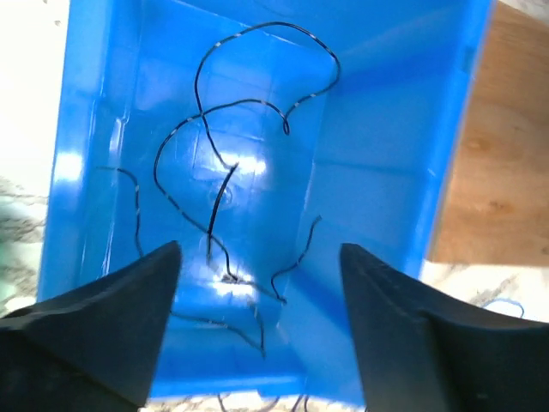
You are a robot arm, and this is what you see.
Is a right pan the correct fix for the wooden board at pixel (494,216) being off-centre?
yes
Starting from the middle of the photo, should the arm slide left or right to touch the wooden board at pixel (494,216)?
right
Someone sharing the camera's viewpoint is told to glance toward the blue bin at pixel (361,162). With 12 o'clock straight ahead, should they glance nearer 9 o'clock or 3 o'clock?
3 o'clock
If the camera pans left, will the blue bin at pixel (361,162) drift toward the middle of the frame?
no
